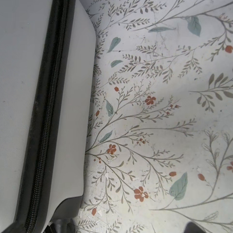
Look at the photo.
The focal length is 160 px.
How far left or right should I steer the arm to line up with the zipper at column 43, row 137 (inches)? That's 2.5 in left.
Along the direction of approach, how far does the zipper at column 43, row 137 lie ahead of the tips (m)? Still 0.100 m.
